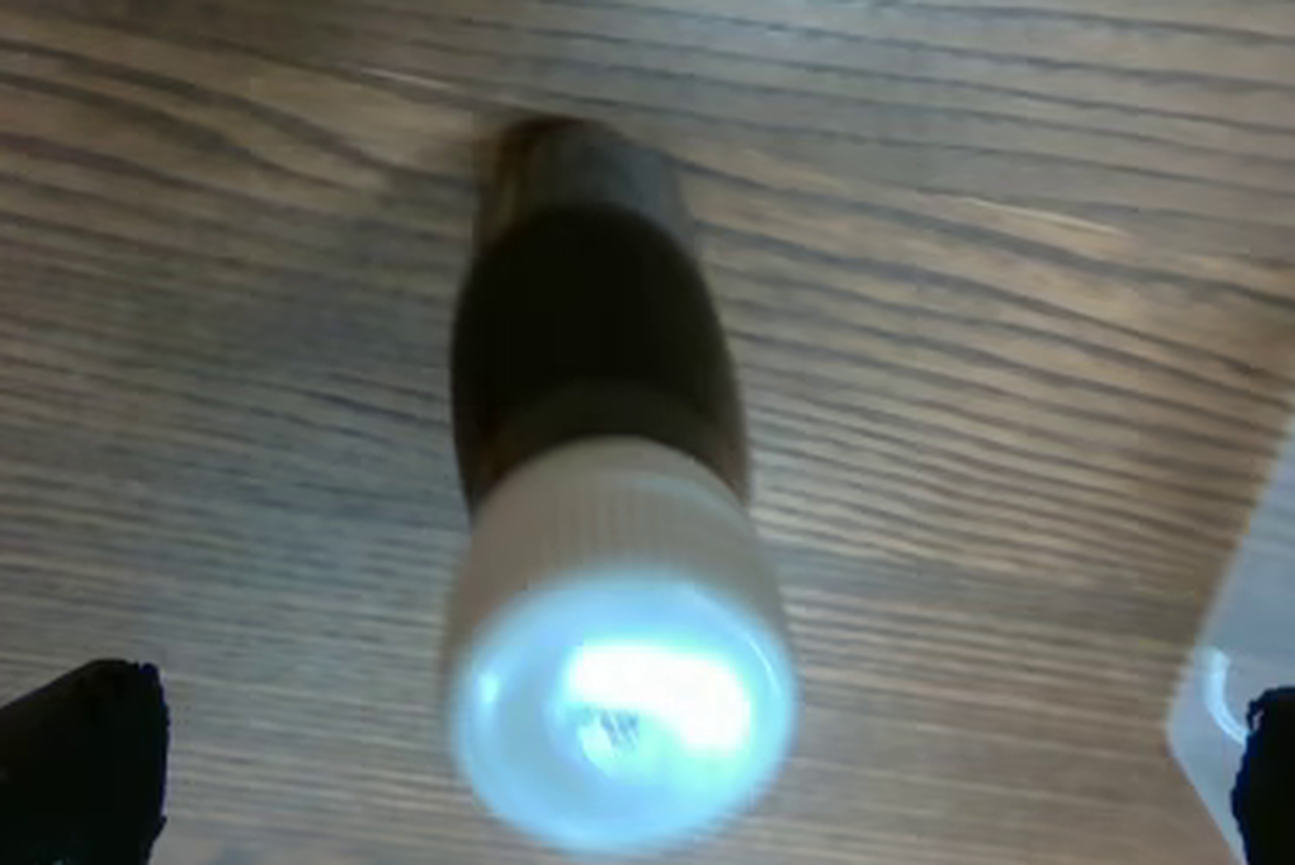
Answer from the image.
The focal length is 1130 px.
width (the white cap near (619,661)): 2.7 centimetres
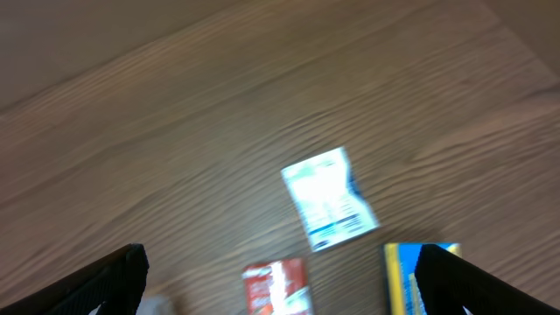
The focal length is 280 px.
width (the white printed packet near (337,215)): 7.7 centimetres
